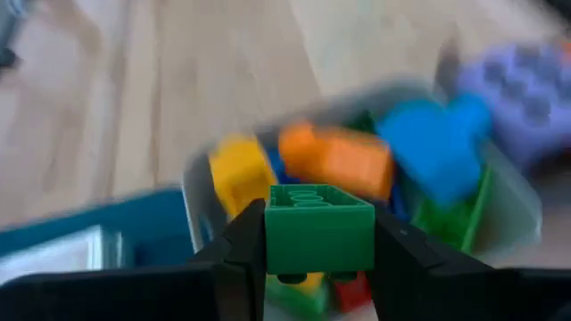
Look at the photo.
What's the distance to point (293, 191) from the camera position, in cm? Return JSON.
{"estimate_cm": 12.2}
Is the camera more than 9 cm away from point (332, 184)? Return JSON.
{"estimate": true}
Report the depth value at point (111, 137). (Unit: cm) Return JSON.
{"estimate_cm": 32.1}
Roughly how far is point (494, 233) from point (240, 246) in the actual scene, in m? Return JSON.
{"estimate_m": 0.174}
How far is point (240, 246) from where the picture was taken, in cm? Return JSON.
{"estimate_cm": 6.9}
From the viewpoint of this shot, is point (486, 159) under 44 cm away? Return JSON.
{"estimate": true}
